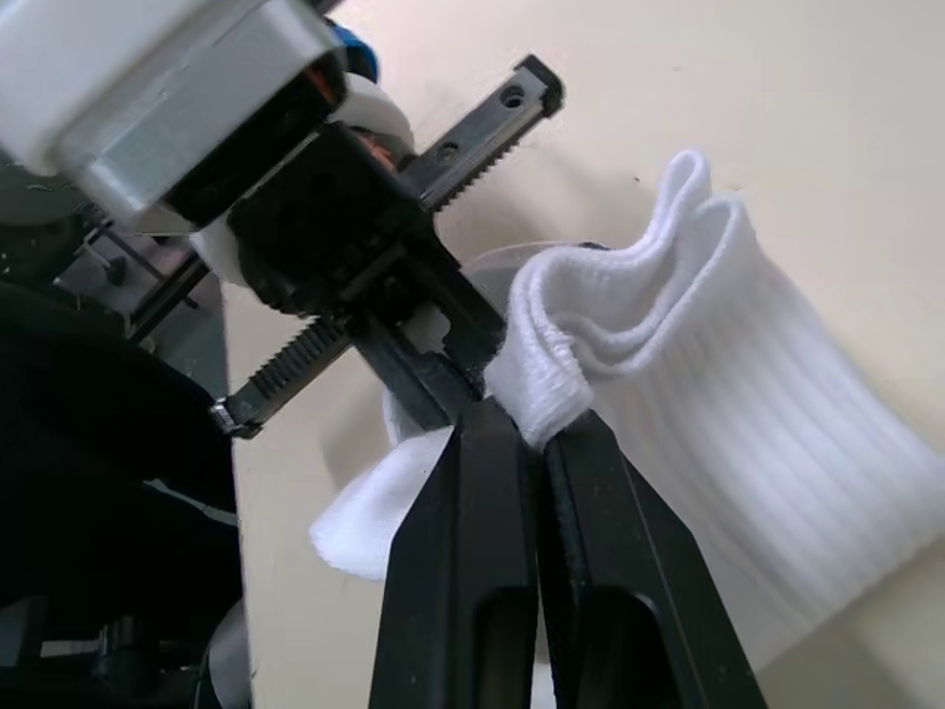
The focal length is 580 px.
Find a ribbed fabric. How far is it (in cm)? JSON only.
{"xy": [805, 491], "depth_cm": 10.3}
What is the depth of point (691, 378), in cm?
11.1
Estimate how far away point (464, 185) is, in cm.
13.2
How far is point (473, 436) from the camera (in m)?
0.073
